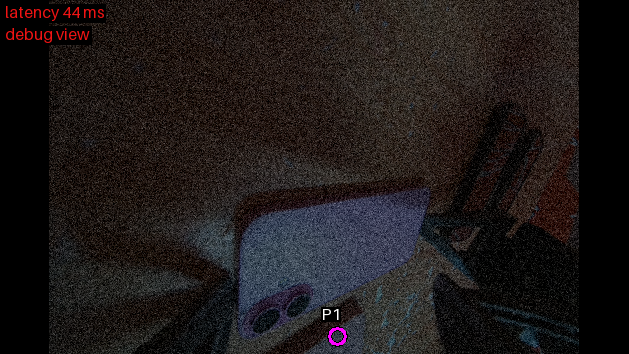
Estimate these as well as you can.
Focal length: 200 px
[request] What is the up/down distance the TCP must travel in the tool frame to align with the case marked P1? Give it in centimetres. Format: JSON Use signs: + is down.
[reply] {"down_cm": 8.2}
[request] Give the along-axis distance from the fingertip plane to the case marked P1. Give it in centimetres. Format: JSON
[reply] {"estimate_cm": 2.0}
